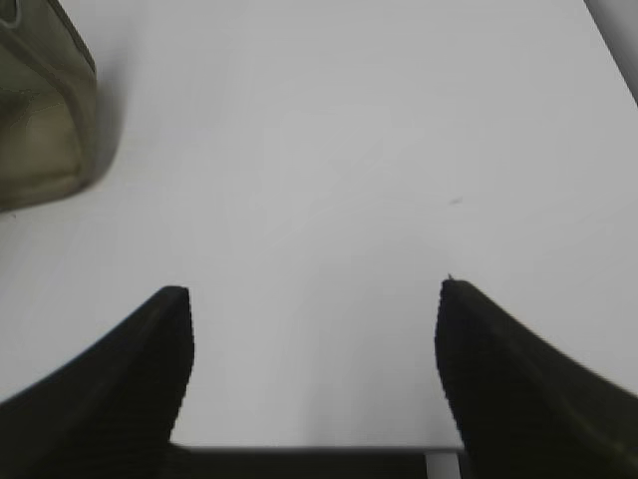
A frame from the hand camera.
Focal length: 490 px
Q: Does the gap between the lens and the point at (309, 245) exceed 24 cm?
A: yes
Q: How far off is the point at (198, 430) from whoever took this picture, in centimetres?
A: The photo places the point at (198, 430) at a depth of 27.5 cm.
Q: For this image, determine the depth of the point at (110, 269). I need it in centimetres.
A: From the viewpoint of this photo, the point at (110, 269) is 33.4 cm away.
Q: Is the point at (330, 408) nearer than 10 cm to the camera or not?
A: no
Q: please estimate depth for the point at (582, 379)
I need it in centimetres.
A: The camera depth at the point at (582, 379) is 7.7 cm.
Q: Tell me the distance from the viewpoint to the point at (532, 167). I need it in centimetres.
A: The distance between the lens and the point at (532, 167) is 35.7 cm.
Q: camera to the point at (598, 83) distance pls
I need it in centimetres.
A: The estimated depth of the point at (598, 83) from the camera is 39.9 cm.
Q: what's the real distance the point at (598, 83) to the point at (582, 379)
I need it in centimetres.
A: A string stretched from the point at (598, 83) to the point at (582, 379) would measure 39.5 cm.
